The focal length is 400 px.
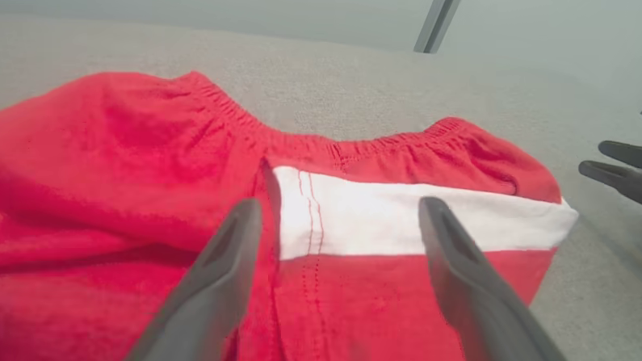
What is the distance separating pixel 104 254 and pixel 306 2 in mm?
594

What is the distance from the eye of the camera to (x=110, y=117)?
16.7cm

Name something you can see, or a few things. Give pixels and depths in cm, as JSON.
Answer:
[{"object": "garment", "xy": [71, 213], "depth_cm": 14.2}]

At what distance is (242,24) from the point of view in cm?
64.3

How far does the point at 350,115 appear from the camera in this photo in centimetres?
28.1

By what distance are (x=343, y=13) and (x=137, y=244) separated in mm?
624

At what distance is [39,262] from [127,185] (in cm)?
3.7

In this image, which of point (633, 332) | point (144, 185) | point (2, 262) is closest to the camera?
point (2, 262)

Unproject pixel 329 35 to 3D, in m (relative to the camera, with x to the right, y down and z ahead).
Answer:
(0.013, -0.259, 0.702)

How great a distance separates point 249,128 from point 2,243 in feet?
0.362

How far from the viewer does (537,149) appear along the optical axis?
0.323 metres

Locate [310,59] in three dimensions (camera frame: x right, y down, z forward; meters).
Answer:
(-0.010, -0.105, 0.342)

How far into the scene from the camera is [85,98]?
166 millimetres

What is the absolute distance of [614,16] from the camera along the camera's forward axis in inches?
32.75

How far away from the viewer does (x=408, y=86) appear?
34.8cm

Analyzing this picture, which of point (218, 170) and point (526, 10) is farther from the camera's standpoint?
point (526, 10)

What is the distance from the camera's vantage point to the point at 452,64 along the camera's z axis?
434mm

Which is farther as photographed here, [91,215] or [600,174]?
[600,174]
